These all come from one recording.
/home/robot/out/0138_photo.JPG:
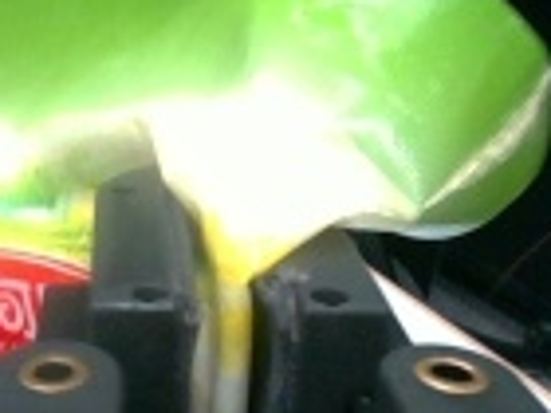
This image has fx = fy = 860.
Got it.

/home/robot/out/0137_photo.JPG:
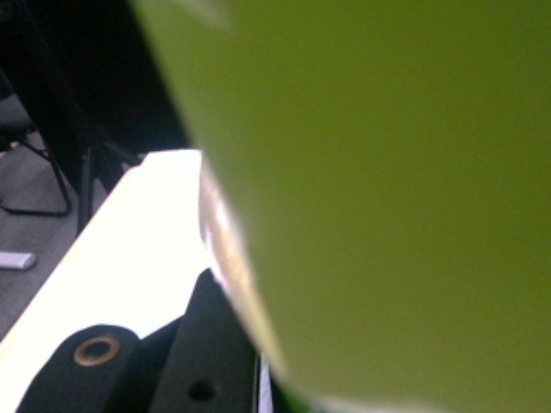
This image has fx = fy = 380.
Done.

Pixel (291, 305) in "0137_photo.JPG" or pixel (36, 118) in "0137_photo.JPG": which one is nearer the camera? Pixel (291, 305) in "0137_photo.JPG"
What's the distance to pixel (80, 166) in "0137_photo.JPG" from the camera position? 144.8 cm
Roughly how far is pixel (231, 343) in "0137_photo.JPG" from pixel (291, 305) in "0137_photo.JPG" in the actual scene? 1.4 cm
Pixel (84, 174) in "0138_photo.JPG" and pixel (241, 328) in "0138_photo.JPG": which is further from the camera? Pixel (84, 174) in "0138_photo.JPG"
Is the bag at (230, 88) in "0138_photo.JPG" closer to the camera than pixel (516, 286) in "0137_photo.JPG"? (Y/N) N
